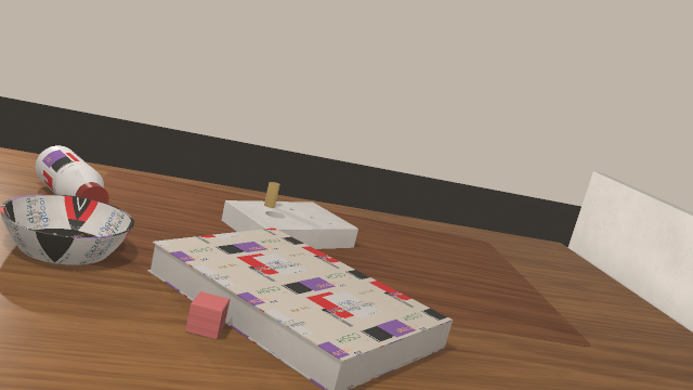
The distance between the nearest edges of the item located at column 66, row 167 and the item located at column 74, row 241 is 2 cm.
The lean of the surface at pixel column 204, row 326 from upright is 0°.
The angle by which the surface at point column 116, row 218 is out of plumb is 24°.
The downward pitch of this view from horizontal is 13°.
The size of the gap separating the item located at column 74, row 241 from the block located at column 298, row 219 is 15 cm.
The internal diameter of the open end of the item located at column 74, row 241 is 11 cm.
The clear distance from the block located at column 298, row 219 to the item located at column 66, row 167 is 14 cm.
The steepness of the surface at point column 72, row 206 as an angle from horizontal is 65°.
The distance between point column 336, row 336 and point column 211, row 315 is 10 cm.
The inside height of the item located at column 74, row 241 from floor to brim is 3 cm.
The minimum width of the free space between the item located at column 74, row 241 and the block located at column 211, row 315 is 11 cm.
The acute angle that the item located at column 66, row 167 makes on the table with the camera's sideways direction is 50°.
